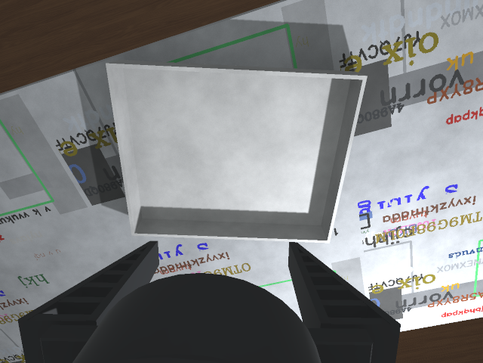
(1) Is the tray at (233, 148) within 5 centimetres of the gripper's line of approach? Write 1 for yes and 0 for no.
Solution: 1
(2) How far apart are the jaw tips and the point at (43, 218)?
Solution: 42.8 centimetres.
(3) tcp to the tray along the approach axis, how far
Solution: 26.5 centimetres.
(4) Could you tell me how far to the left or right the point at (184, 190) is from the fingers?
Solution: Left by 7.7 centimetres.
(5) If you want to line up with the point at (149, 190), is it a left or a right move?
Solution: Left.
